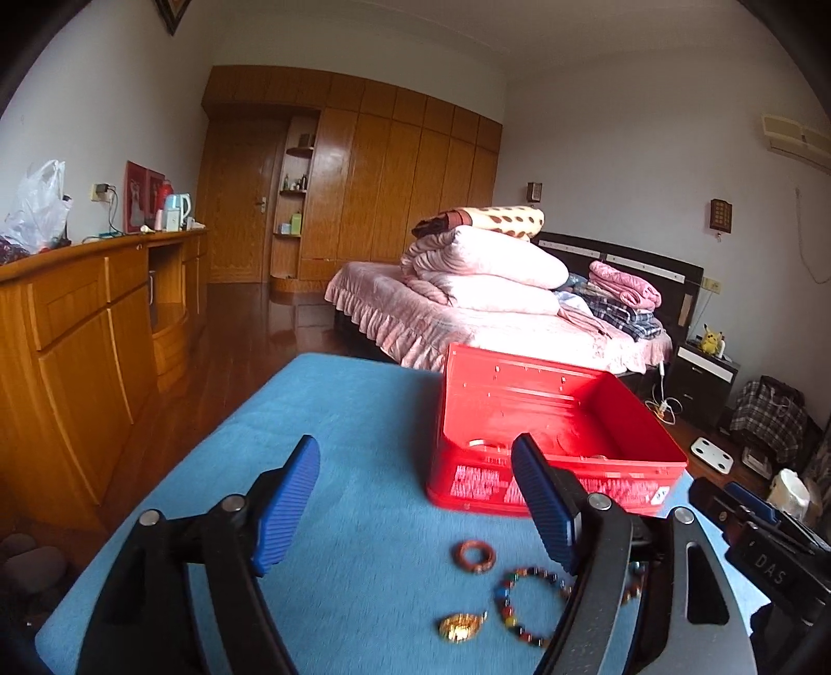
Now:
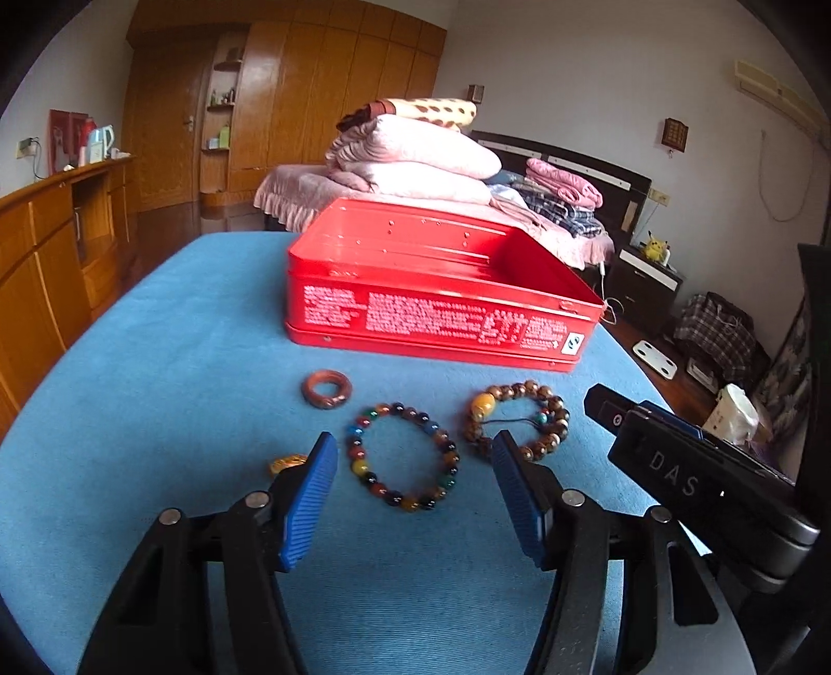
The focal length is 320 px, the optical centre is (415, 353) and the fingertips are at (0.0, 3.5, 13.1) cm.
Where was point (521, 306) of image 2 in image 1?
[626, 475]
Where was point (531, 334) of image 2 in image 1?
[630, 494]
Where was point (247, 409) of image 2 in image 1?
[405, 573]
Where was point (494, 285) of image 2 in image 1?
[607, 463]
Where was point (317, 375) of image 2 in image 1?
[466, 544]
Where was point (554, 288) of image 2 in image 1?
[647, 448]
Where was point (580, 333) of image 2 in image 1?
[667, 485]
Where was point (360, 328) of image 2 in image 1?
[498, 501]
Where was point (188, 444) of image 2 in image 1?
[355, 605]
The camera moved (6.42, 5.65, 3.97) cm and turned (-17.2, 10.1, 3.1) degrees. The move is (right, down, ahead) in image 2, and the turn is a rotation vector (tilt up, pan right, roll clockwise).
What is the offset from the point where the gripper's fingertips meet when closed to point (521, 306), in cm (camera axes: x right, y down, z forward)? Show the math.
Match in image 1: (626, 475)
Lens distortion: too large to triangulate
Depth ~ 21.4 cm
Right of the camera ~ 7.5 cm
Down from the camera ~ -3.3 cm
Offset = (right, down, depth) - fingertips = (7.5, -3.3, 21.4) - (0.0, 3.5, 13.1) = (7.5, -6.8, 8.3) cm
Would closing now pinch that exact spot? no
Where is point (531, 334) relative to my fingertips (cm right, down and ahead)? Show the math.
Match in image 1: (630, 494)
Lens distortion: too large to triangulate
Depth ~ 23.0 cm
Right of the camera ~ 8.7 cm
Down from the camera ~ -1.4 cm
Offset = (right, down, depth) - fingertips = (8.7, -1.4, 23.0) - (0.0, 3.5, 13.1) = (8.7, -4.9, 9.9) cm
Would closing now pinch that exact spot? no
